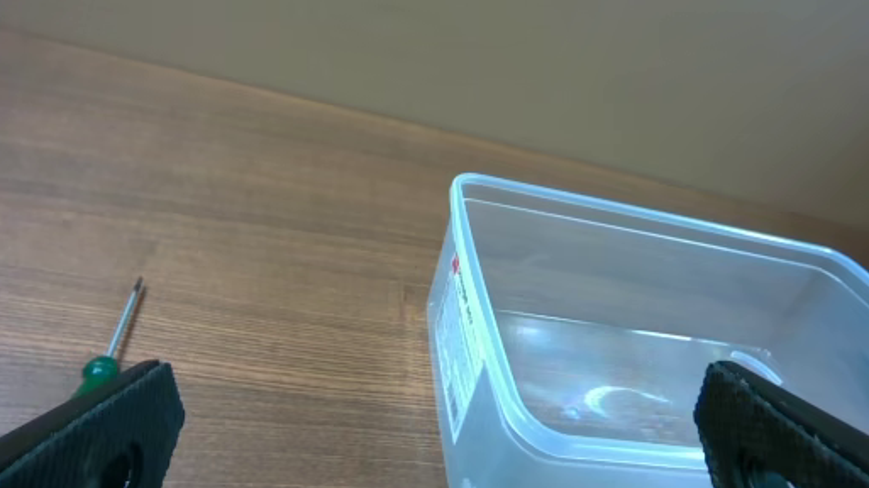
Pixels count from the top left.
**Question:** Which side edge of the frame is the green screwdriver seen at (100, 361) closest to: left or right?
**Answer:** Left

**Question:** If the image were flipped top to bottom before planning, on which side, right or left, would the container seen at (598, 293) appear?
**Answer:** Right

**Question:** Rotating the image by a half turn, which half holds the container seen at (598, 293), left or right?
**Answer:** Left

